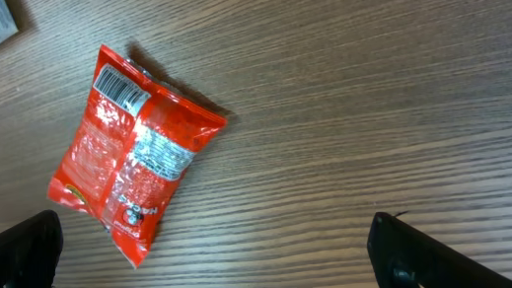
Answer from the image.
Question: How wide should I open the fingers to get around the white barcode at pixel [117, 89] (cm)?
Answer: 2.0 centimeters or so.

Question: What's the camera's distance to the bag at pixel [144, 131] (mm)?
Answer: I'd say 236 millimeters.

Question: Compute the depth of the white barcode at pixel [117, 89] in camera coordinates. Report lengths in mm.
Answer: Roughly 238 millimeters from the viewpoint.

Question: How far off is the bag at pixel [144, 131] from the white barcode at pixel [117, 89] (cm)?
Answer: I'd say 3.7 centimeters.

